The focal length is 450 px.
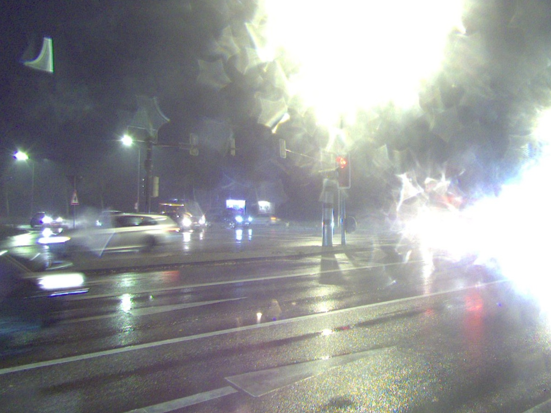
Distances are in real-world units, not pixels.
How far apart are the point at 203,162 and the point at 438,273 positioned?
2173 inches

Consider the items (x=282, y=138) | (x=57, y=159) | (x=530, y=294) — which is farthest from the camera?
(x=57, y=159)

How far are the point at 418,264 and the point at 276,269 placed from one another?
374cm

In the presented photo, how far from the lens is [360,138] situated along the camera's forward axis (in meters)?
17.2

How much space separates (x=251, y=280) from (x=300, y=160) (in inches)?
1612

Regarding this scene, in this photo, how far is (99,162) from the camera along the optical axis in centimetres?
7278

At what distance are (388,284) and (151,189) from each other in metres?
20.8

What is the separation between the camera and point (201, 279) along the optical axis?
9216 millimetres

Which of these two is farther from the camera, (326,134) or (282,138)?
(282,138)

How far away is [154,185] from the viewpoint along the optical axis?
1062 inches

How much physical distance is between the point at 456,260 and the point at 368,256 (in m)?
2.44

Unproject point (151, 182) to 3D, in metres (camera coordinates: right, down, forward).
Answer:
(-7.18, -1.36, 26.93)

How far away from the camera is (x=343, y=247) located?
15.9 m

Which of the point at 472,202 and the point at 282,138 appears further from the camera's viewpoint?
the point at 282,138

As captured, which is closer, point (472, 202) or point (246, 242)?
point (472, 202)

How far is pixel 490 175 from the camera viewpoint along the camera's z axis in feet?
141

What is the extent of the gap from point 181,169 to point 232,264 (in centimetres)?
5239

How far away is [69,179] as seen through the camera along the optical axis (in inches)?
944

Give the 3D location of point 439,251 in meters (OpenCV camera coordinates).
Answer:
(4.10, 1.09, 11.11)

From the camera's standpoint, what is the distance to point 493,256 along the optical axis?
42.9ft

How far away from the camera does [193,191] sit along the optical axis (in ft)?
202

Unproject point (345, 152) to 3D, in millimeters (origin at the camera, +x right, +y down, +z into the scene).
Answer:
(2665, -1953, 17013)

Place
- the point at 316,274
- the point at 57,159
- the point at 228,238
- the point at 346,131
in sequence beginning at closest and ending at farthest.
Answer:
the point at 316,274 → the point at 346,131 → the point at 228,238 → the point at 57,159
